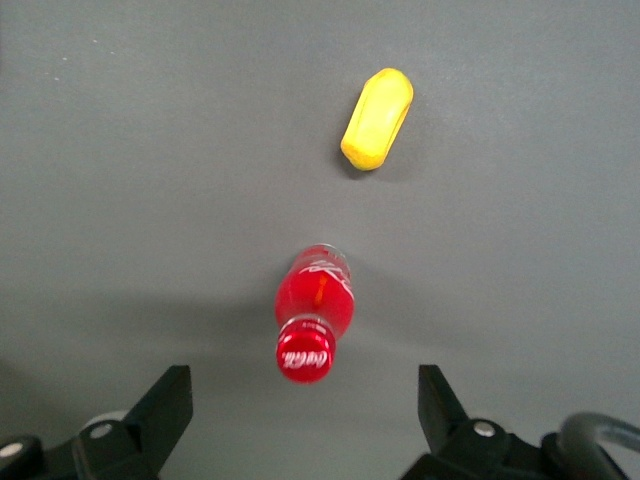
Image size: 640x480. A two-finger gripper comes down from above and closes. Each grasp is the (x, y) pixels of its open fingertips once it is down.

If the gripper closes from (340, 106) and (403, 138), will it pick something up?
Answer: Yes

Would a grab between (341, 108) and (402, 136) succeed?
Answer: Yes

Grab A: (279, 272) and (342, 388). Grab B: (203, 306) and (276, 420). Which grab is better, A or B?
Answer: A

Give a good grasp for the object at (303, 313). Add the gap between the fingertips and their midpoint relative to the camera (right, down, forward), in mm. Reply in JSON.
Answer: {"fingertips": [[263, 315], [357, 326]], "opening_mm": 50, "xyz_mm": [-7, 43, 205]}

